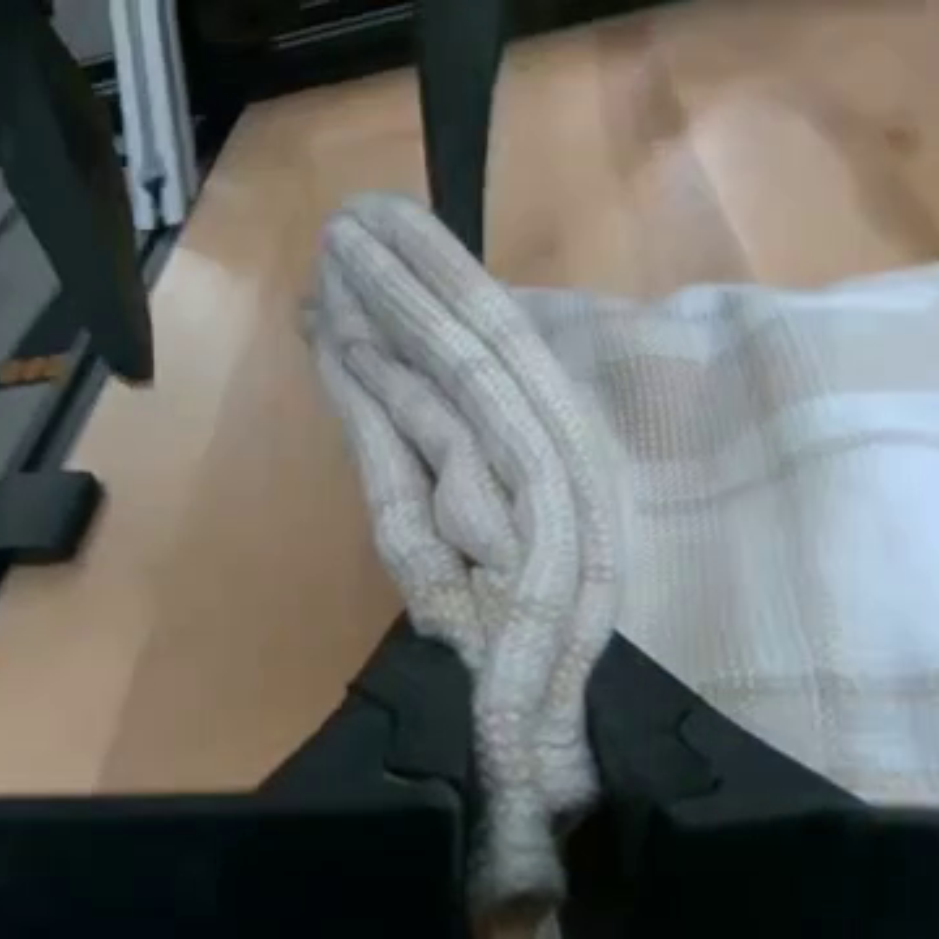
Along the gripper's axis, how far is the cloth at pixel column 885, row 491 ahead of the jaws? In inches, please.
1.3 inches.
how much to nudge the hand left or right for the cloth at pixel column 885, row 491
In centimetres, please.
6.5 centimetres to the right.
